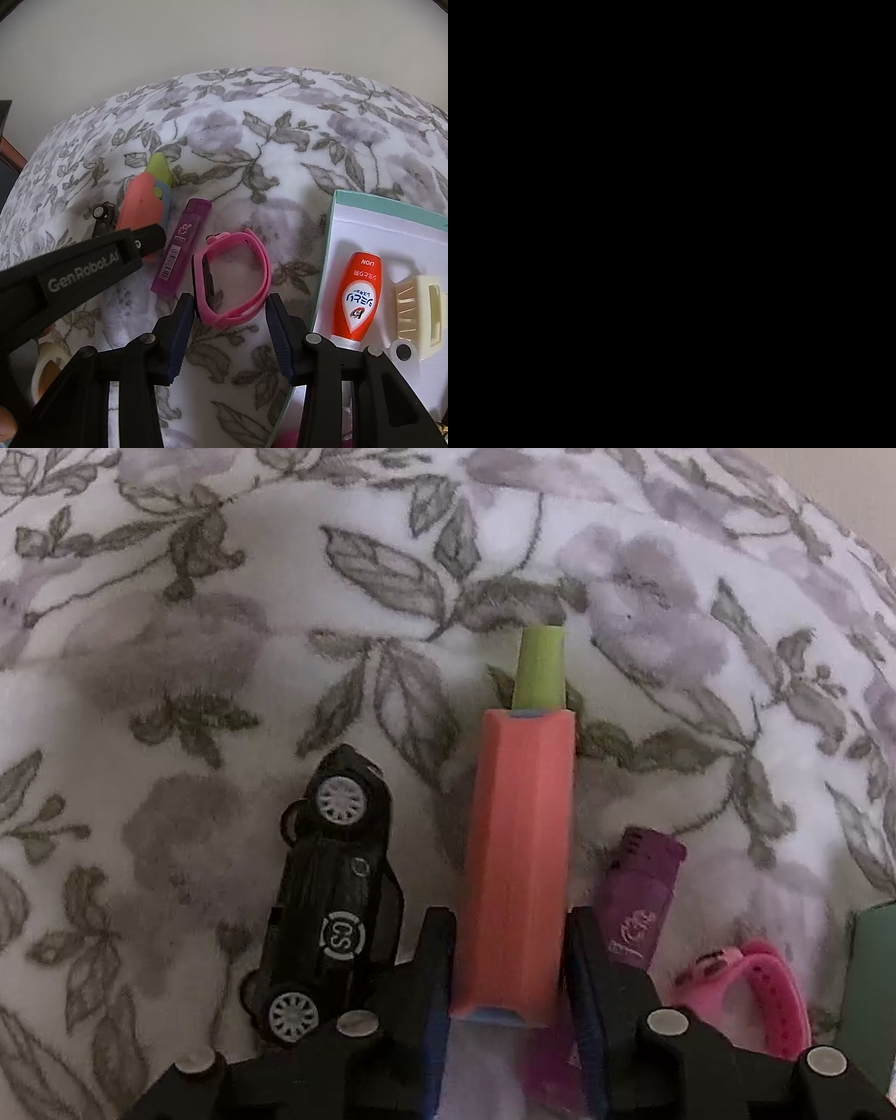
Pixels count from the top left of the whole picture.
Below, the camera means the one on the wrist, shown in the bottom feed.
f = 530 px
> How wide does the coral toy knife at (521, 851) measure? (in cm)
2.1
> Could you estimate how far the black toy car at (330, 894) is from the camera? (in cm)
10.0
